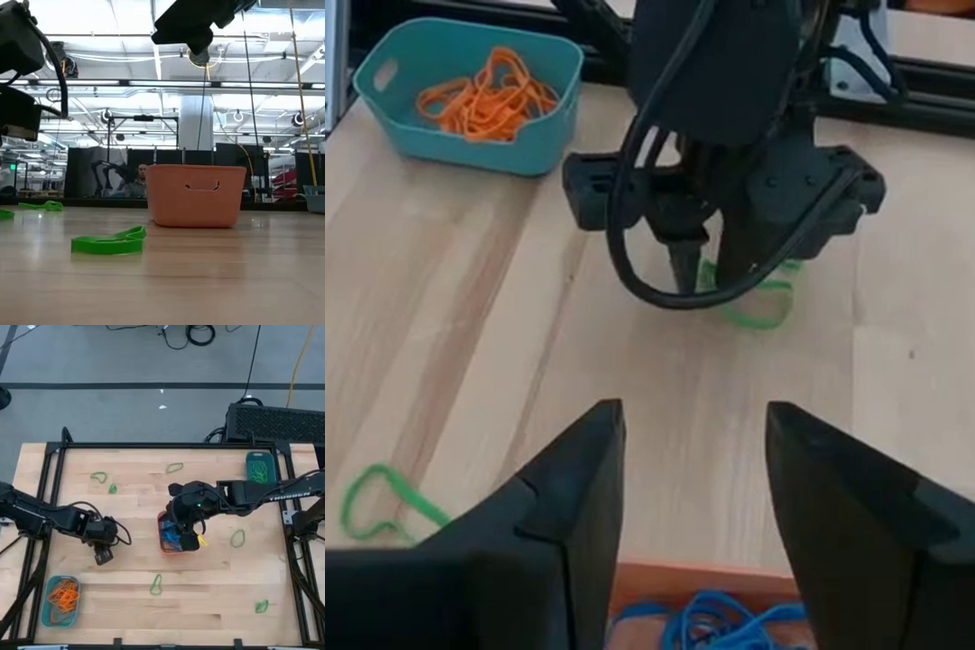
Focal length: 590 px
three-part gripper move to the teal basket seen at (473,89): Left 14.2 centimeters, up 7.0 centimeters, forward 39.7 centimeters.
